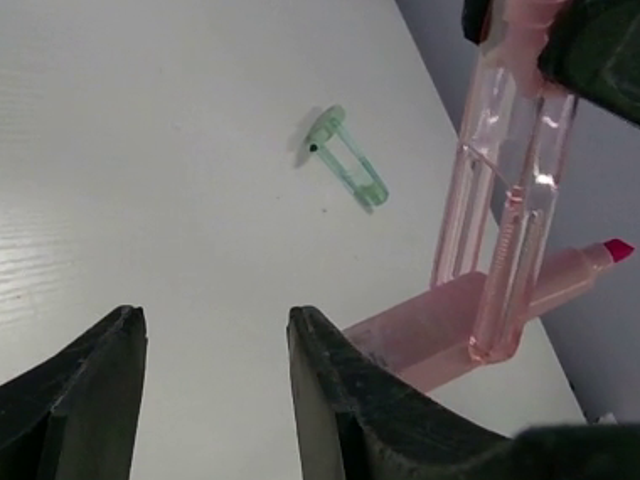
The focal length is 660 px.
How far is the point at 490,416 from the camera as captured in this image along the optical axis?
572 millimetres

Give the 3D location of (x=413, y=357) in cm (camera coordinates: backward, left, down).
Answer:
(-14.8, -2.0, 2.6)

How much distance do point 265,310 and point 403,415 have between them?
33.1 cm

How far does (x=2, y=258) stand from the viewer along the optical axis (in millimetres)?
292

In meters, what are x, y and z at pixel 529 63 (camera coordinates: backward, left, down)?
(-0.112, -0.034, -0.029)

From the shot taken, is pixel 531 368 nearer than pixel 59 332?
No

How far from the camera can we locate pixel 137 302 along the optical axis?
341mm

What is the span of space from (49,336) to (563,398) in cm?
55.7

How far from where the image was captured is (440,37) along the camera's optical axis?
0.825 metres

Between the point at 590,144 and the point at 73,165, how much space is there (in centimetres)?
58.4

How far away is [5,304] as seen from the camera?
285 mm

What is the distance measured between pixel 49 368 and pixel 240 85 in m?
0.408

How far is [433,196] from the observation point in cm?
65.5

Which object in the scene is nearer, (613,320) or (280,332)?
(280,332)

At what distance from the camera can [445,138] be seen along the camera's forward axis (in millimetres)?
731

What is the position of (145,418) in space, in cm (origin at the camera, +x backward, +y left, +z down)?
(-31.8, 8.6, 8.8)

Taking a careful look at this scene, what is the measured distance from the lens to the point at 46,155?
13.04 inches

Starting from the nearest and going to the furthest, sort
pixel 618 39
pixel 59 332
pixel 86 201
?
pixel 618 39, pixel 59 332, pixel 86 201

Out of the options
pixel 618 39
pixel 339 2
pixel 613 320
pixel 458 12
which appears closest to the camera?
pixel 618 39

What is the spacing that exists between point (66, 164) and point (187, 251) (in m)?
0.086

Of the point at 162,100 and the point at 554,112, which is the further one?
the point at 162,100

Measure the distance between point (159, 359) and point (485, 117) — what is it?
257 millimetres

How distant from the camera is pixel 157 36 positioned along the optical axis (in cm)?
43.6
